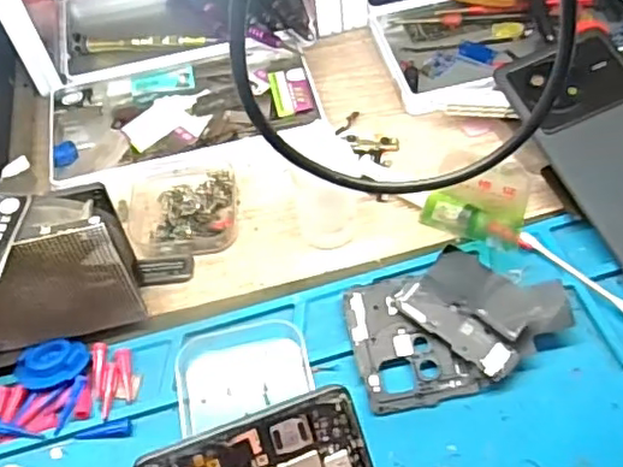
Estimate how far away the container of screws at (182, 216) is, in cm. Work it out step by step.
Edge pixels: (127, 211), (238, 211)
Real span ≈ 6.5 cm
Span in pixels = 238 − 127 = 111 px
Focal length ≈ 680 px
Depth = focal length × real span ÷ span in pixels = 680 × 6.5 ÷ 111 = 39.8 cm
